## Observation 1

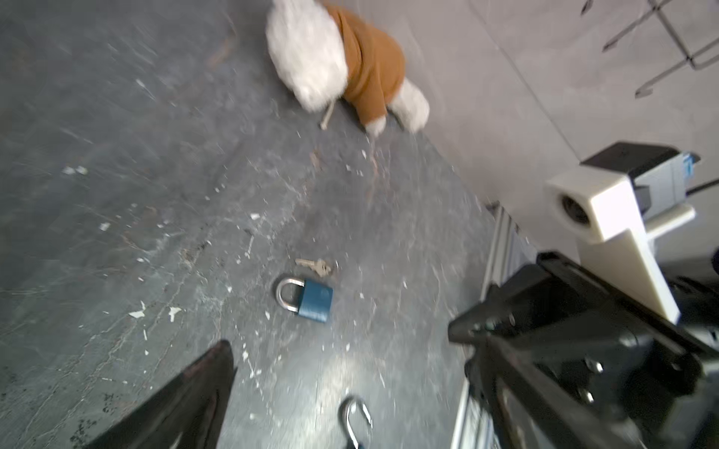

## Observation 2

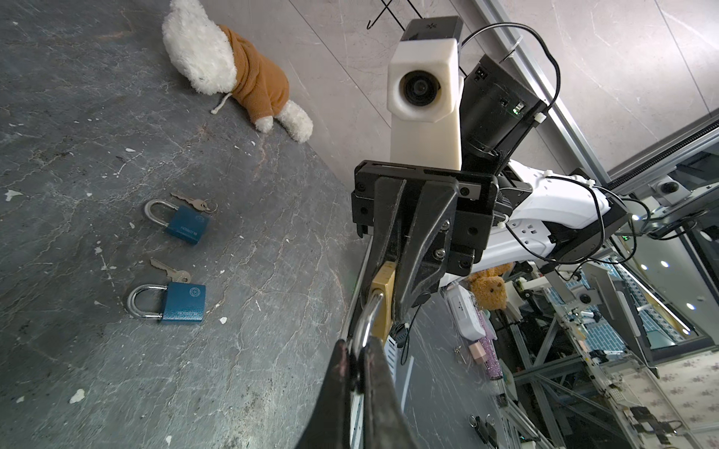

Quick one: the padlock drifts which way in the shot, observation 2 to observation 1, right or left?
Right.
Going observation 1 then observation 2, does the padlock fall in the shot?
No.
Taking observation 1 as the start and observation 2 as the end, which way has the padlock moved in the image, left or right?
Left.
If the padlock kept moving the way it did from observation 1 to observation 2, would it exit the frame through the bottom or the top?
The top.
